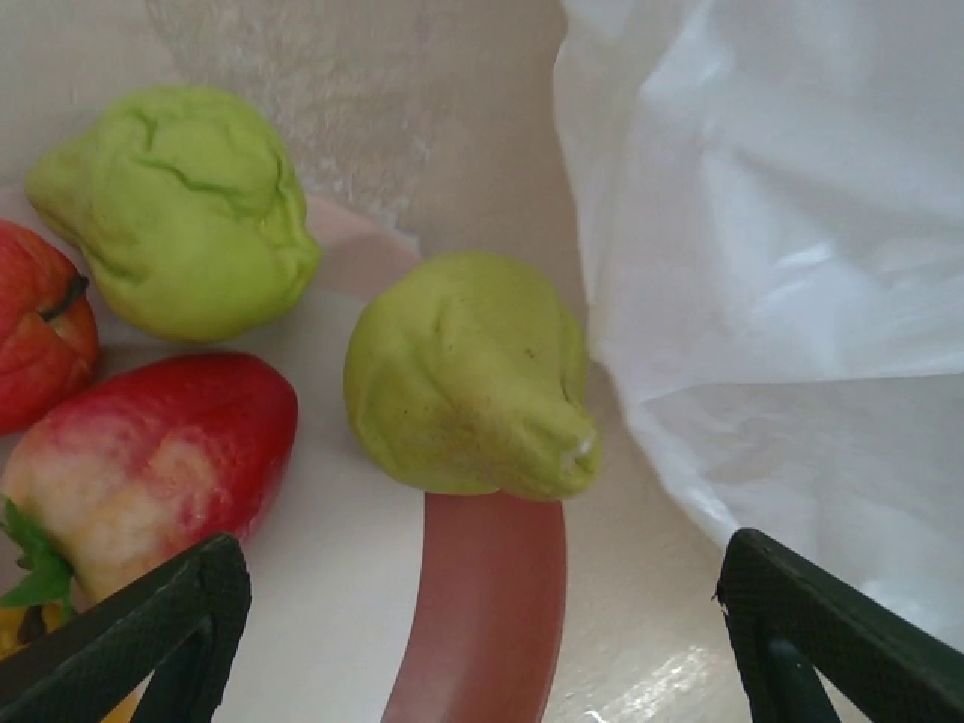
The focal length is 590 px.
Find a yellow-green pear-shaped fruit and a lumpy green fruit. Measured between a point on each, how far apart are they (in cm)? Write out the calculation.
Yellow-green pear-shaped fruit: pixel (469, 378), depth ≈ 13.4 cm
Lumpy green fruit: pixel (173, 211), depth ≈ 13.8 cm
Difference in the image plane ≈ 8.0 cm
Depth difference = 13.8 - 13.4 = 0.4 cm
Straight-line distance = √(difference in the image plane² + depth difference²) = √(8.0² + 0.4²) = 8.0 cm
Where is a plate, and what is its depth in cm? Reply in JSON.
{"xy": [490, 618], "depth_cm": 19.0}
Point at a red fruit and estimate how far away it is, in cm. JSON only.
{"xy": [38, 323], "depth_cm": 14.6}
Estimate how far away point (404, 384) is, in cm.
14.9
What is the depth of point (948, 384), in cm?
25.9
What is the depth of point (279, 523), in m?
0.184
